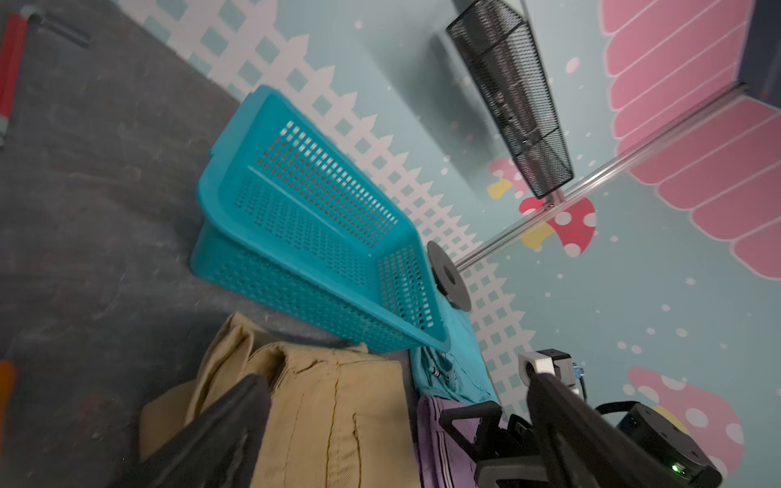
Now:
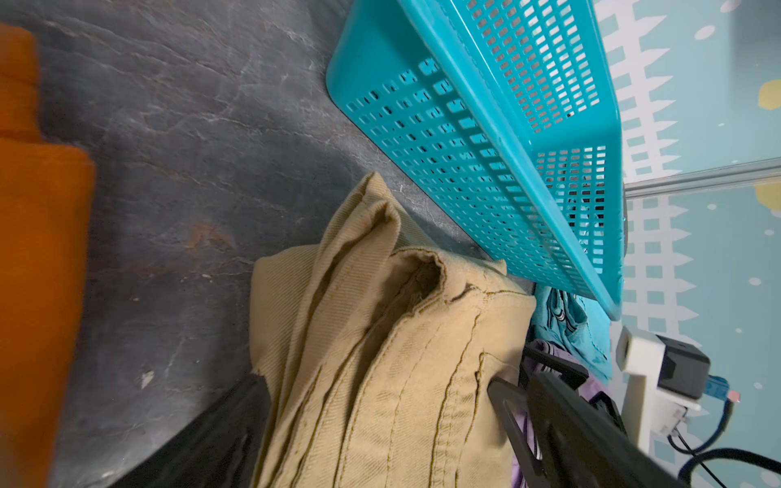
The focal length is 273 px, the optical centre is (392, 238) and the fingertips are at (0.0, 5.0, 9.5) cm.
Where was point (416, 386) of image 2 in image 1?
[298, 456]
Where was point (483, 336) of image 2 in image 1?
[350, 398]
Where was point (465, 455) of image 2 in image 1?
out of view
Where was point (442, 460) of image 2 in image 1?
out of view
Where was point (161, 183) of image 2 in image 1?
[55, 374]
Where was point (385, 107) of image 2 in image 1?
[236, 271]
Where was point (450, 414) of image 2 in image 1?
[336, 471]
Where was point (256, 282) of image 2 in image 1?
[143, 424]
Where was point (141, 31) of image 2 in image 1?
[39, 276]
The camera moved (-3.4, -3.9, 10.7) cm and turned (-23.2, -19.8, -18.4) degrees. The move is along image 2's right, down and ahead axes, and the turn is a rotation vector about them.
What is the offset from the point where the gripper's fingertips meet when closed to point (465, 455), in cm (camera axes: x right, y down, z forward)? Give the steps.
Match in image 1: out of view, so can't triangulate
Estimated depth: about 21.2 cm
Right of the camera: about 5.7 cm
Down from the camera: about 15.8 cm
Offset = (right, down, depth) - fingertips = (5.7, 15.8, 21.2) - (0.0, 5.0, 9.5) = (5.7, 10.8, 11.7) cm
Between the fingers? no
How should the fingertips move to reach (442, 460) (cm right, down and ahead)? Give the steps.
Match in image 1: out of view, so can't triangulate
Estimated depth: about 19.5 cm
Right of the camera: about 3.6 cm
Down from the camera: about 14.9 cm
Offset = (right, down, depth) - fingertips = (3.6, 14.9, 19.5) - (0.0, 5.0, 9.5) = (3.6, 9.9, 10.0) cm
Between the fingers? no
